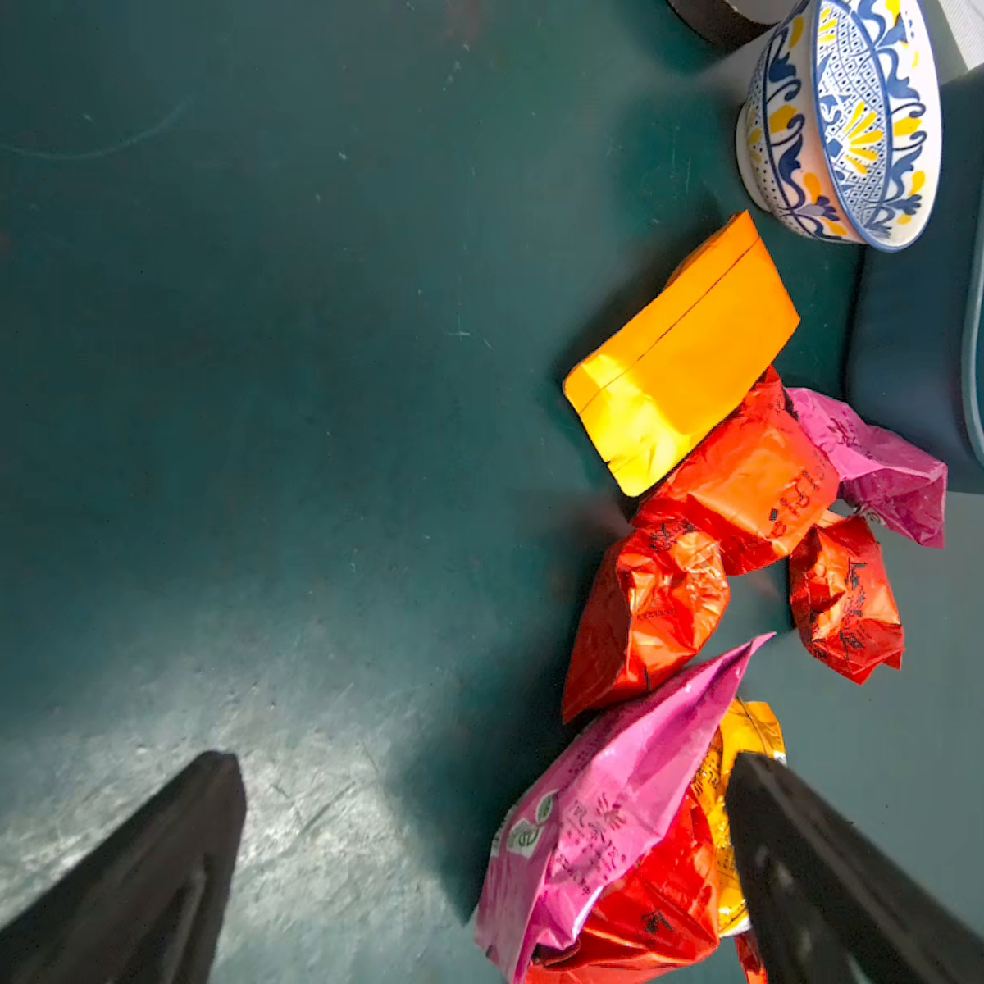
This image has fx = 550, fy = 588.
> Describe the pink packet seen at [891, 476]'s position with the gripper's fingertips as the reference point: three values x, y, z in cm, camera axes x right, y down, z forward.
19.8, -5.3, 17.7
